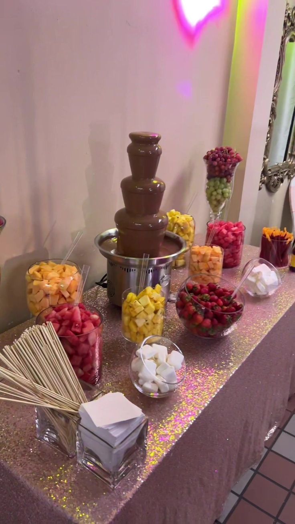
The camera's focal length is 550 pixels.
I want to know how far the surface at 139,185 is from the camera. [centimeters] 165.2 cm from the camera.
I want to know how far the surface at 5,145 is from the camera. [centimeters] 160.1 cm from the camera.
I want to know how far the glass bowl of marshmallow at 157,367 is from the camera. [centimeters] 144.7 cm from the camera.
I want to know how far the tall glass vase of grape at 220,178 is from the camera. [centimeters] 238.8 cm from the camera.
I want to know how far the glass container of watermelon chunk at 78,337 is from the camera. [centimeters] 139.2 cm from the camera.
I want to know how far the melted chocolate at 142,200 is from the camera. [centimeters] 166.6 cm from the camera.
